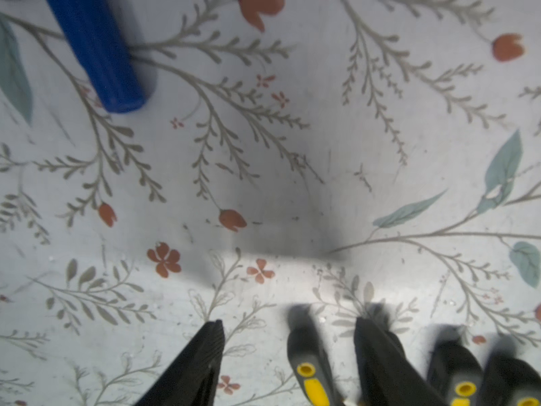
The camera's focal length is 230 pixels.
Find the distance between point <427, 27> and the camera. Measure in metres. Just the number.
0.067
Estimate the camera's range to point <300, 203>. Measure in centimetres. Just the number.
9.0
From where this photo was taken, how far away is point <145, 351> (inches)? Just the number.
5.1
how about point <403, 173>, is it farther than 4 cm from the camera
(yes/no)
Yes
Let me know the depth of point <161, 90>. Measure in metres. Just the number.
0.085
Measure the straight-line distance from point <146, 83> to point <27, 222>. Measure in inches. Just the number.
3.4
